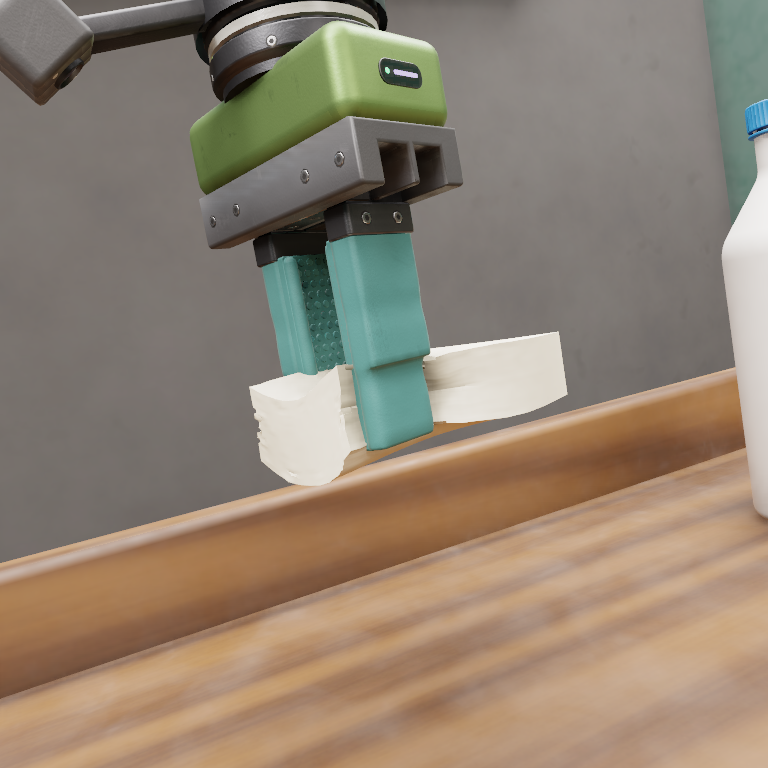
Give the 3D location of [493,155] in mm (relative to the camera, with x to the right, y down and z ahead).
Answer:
(177, -369, 1053)

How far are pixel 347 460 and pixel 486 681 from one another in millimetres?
144

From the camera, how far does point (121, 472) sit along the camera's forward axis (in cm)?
84.1

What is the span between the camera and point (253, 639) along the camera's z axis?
0.385 meters

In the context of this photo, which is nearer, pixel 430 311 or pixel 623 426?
pixel 623 426

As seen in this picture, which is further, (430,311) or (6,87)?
(430,311)

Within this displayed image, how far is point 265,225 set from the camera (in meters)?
0.233

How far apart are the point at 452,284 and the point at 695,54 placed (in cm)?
69.1

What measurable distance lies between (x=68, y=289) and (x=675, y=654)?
77.7cm

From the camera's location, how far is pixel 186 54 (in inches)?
34.09

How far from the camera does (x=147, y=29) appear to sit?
20.5 centimetres

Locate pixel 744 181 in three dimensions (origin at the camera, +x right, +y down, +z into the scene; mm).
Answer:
(676, -380, 1224)

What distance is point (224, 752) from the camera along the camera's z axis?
0.921ft

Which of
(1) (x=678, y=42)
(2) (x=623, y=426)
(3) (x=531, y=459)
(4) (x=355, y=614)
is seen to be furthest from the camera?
(1) (x=678, y=42)

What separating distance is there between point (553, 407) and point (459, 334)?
218 mm

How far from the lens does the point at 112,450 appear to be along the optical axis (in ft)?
2.745

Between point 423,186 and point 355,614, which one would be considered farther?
point 355,614

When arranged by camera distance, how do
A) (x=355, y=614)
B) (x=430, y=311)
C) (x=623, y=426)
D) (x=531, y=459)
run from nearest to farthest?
(x=355, y=614) → (x=531, y=459) → (x=623, y=426) → (x=430, y=311)

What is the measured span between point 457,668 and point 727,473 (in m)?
0.335

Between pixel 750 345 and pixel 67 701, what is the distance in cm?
44.4

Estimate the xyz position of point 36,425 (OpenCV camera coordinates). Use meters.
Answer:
(-0.427, 0.051, 0.803)

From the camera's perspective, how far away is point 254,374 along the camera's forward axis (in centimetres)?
90.7

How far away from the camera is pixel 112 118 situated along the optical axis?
2.729ft
